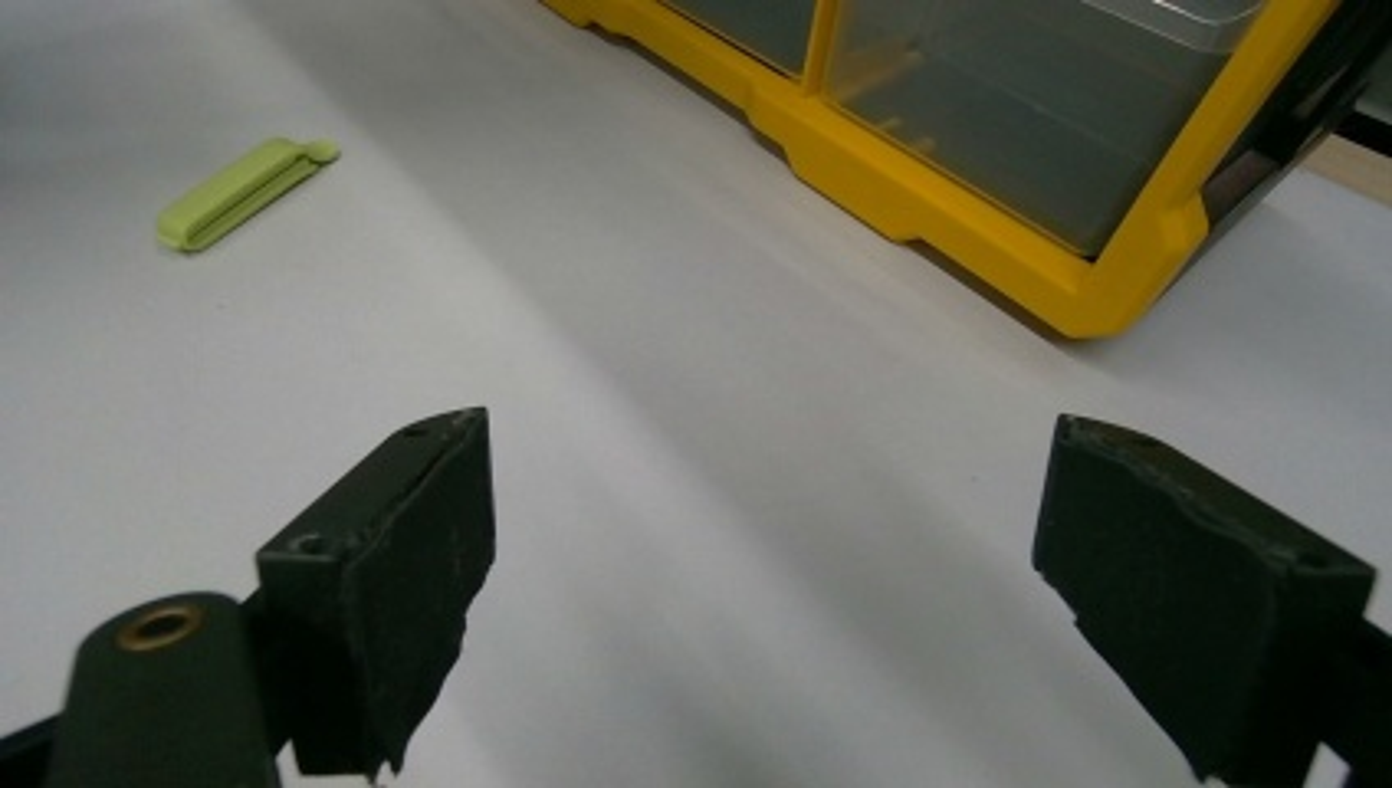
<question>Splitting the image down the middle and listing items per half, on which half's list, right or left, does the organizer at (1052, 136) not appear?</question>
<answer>left</answer>
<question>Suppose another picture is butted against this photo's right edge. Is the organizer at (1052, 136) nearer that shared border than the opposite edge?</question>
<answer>yes</answer>
